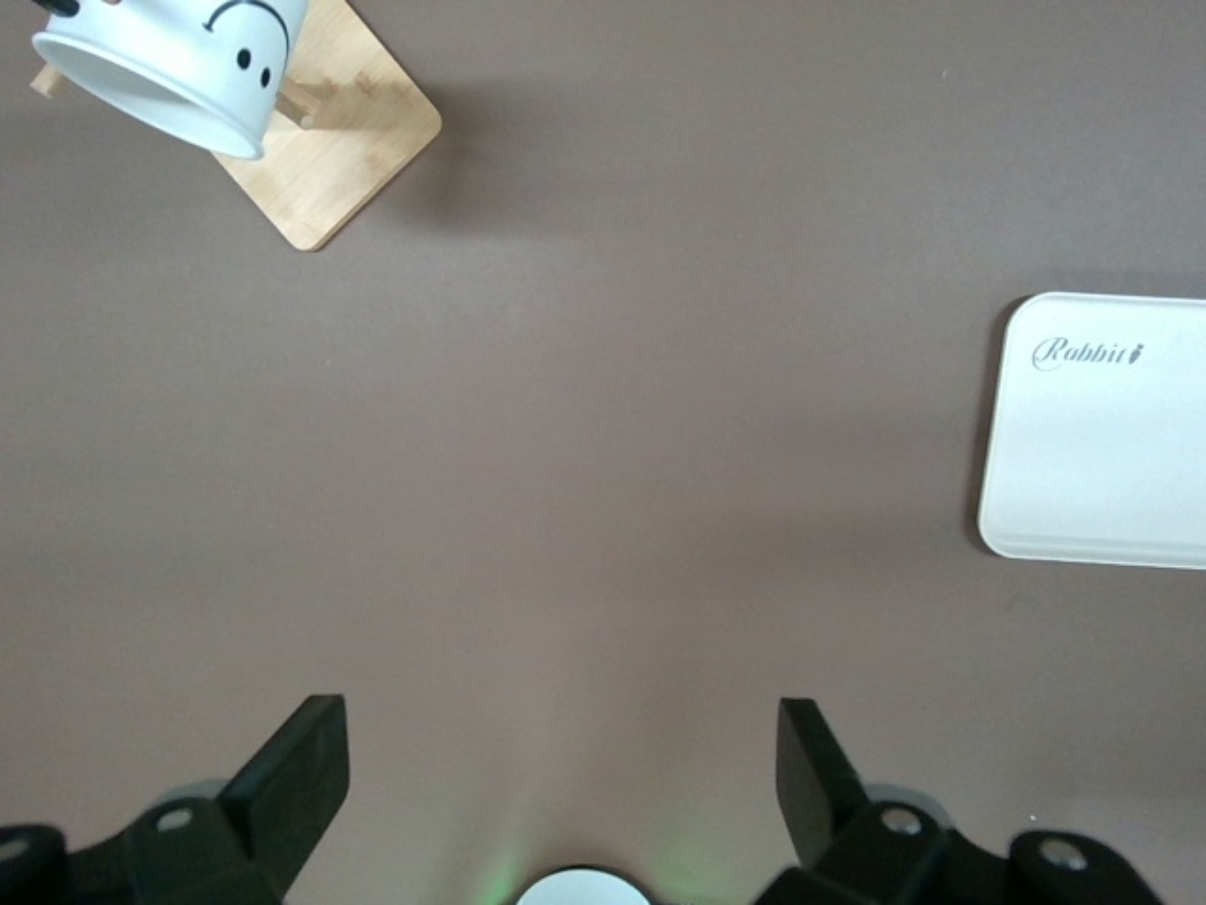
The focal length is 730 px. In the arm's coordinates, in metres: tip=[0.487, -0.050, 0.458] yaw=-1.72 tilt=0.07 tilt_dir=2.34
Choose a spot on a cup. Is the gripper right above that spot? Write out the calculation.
Cup: at (179, 66)
Where the gripper would land: (621, 453)
Error right in the picture ≈ -0.177 m
Error up in the picture ≈ 0.210 m
Picture right, in the arm's axes = (cos(yaw), sin(yaw)) = (cos(-1.72), sin(-1.72)) = (-0.149, -0.989)
Picture up, in the arm's axes = (-sin(yaw), cos(yaw)) = (0.989, -0.149)
Move = error right × picture right + error up × picture up = -0.177 × (-0.149, -0.989) + 0.210 × (0.989, -0.149) = (0.234, 0.144) m
Target = tip + move = (0.487, -0.050) + (0.234, 0.144) = (0.721, 0.094) m
Distance to move = √(0.234² + 0.144²) = 0.275 m
Lined up (within 0.02 m)? 0.275 ≥ 0.02, so no
